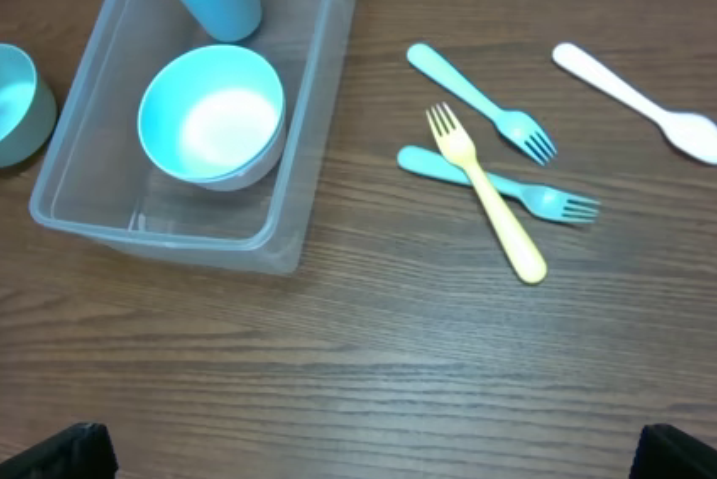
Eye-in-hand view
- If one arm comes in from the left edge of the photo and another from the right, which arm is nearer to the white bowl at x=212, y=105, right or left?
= left
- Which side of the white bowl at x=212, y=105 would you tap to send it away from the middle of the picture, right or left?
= right
